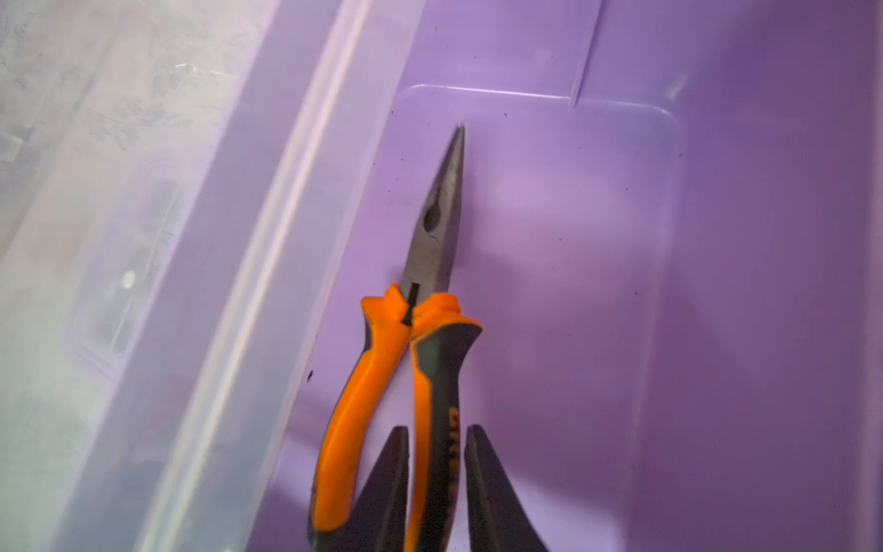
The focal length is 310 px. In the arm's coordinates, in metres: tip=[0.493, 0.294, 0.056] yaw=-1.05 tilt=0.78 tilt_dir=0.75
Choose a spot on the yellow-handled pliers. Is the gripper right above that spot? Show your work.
Yellow-handled pliers: at (415, 315)
Where the gripper would land: (433, 445)
Offset right in the image ≈ -0.004 m
Offset up in the image ≈ 0.037 m
Image right, in the arm's axes = (cos(yaw), sin(yaw)) = (cos(-1.05), sin(-1.05)) = (0.498, -0.867)
Image up, in the arm's axes = (-sin(yaw), cos(yaw)) = (0.867, 0.498)
Move = offset right × image right + offset up × image up = -0.004 × (0.498, -0.867) + 0.037 × (0.867, 0.498) = (0.030, 0.022) m
Target = tip + move = (0.493, 0.294) + (0.030, 0.022) = (0.523, 0.316) m
Length of the move = √(0.030² + 0.022²) = 0.037 m
Lined up (within 0.02 m)? 0.037 ≥ 0.02, so no
